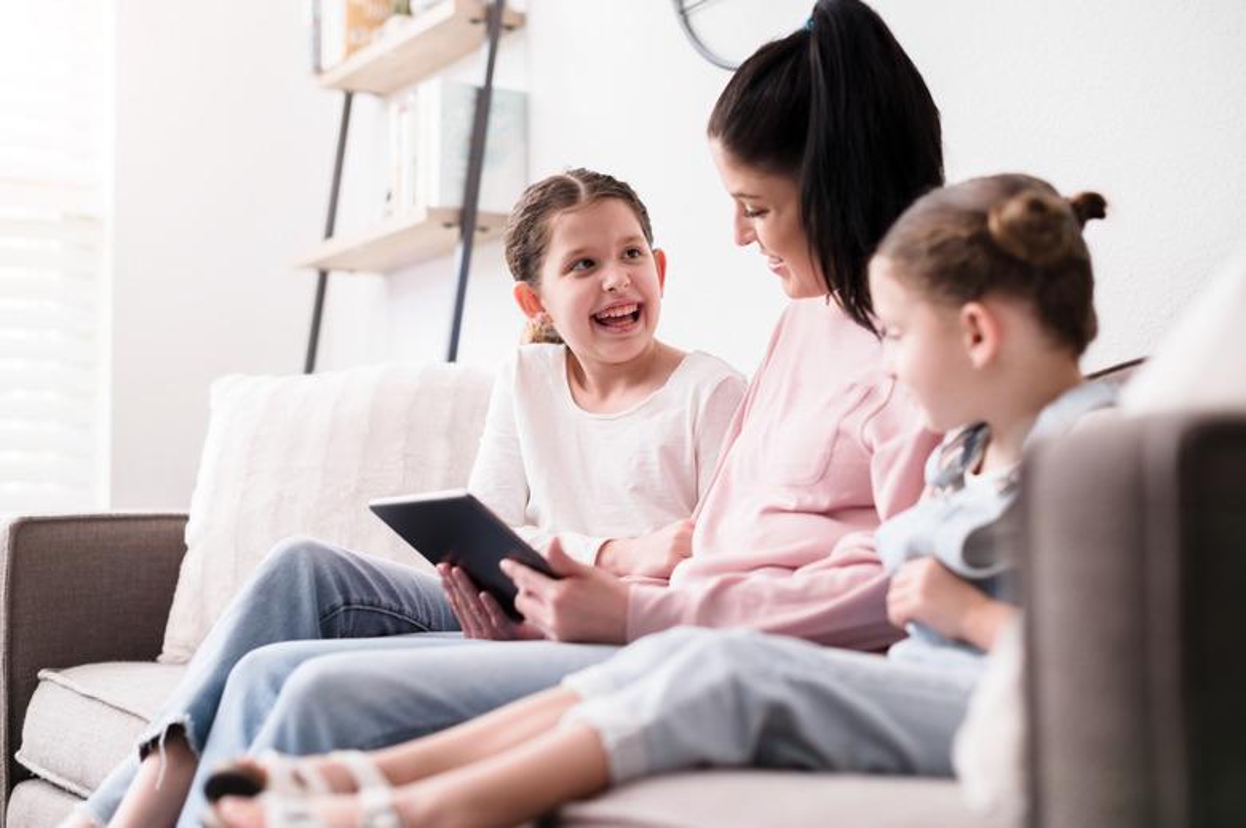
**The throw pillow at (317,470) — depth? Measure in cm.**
approx. 292.4 cm

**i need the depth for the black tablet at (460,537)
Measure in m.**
approx. 2.135 m

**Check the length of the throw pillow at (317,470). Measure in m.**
approx. 0.527 m

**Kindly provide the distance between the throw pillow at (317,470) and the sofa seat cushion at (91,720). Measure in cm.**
approx. 46.1 cm

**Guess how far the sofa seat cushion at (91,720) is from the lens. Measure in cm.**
approx. 261.0 cm

